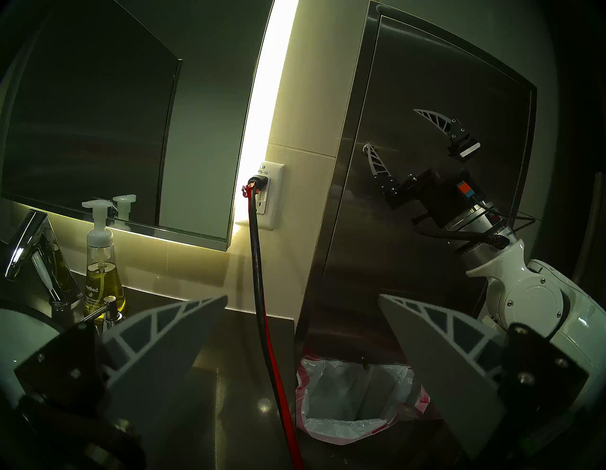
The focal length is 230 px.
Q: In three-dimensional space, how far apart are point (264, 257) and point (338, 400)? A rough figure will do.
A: 51 cm
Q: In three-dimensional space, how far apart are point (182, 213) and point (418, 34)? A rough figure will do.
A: 53 cm
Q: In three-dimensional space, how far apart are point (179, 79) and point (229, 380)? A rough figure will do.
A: 46 cm
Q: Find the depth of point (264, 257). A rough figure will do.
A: 45 cm
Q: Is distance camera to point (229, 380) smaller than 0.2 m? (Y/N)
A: N
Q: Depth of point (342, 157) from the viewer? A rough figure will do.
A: 40 cm
